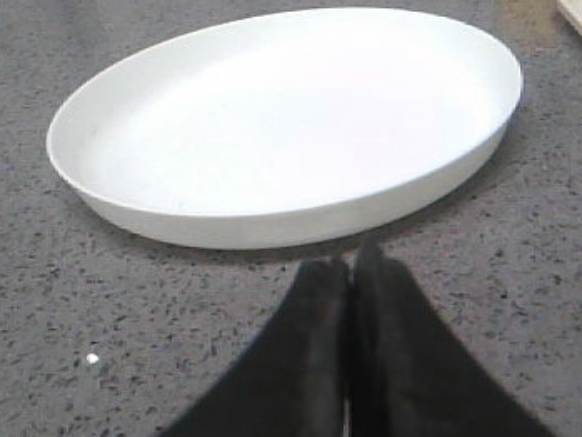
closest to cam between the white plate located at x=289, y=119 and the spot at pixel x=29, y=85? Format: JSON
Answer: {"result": "white plate located at x=289, y=119"}
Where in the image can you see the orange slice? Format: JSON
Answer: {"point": null}
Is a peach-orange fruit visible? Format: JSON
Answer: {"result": false}
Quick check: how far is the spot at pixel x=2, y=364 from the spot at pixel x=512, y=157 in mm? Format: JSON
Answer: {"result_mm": 178}
